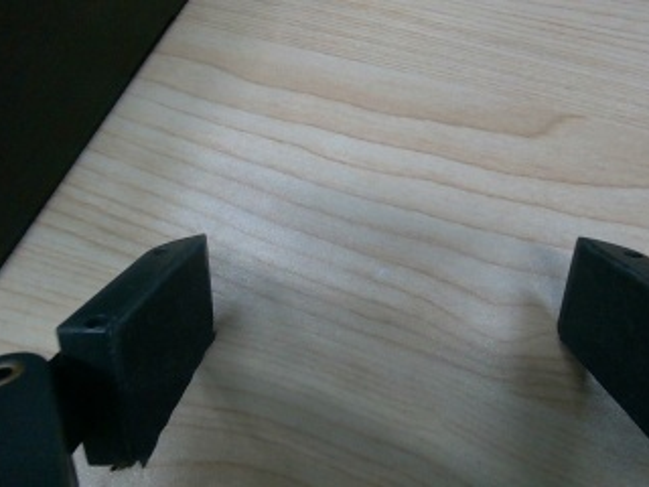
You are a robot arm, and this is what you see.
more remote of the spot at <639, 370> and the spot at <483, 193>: the spot at <483, 193>
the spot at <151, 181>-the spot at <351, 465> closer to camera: the spot at <351, 465>
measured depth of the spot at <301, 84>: 13.7 cm
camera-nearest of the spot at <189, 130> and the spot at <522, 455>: the spot at <522, 455>
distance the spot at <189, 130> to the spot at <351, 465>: 9.9 cm
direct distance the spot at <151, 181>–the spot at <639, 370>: 11.8 cm
